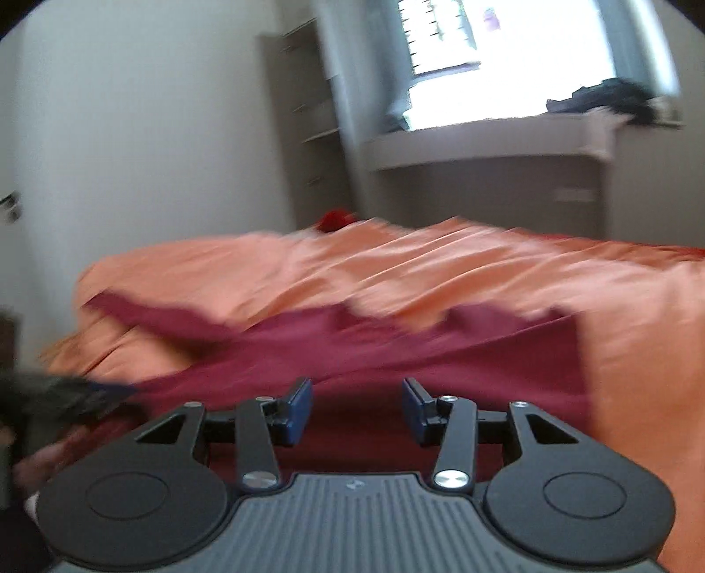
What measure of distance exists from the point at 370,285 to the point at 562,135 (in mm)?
1339

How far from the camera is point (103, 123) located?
1061 millimetres

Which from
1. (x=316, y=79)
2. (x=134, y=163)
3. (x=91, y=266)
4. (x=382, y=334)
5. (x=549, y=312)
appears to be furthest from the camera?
(x=316, y=79)

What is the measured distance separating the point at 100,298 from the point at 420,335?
61.0 cm

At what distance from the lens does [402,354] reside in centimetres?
27.2

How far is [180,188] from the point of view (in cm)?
149.7

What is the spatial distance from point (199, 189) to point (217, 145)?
0.29 meters

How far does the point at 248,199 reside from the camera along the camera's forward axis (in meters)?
1.83

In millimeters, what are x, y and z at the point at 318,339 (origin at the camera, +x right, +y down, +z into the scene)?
(-42, 38, 360)

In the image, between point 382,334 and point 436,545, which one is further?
point 382,334

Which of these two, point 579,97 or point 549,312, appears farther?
point 579,97

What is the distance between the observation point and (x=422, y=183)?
212.5 centimetres

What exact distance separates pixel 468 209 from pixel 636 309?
1.97 m

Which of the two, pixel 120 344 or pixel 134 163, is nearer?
pixel 120 344

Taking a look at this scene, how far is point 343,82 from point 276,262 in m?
1.35

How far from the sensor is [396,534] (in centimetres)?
4.5

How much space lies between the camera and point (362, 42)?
163.0cm

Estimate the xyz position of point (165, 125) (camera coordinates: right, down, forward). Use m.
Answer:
(-1.027, -0.965, 1.340)

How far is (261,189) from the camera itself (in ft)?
6.17

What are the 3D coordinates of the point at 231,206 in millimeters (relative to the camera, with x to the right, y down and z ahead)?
(-730, -575, 1755)

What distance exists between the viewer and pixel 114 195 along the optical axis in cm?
121.1

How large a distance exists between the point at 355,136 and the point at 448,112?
2.726ft

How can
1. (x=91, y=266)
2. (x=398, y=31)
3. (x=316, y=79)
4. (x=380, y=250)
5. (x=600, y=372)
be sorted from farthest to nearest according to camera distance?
(x=316, y=79) → (x=398, y=31) → (x=91, y=266) → (x=380, y=250) → (x=600, y=372)
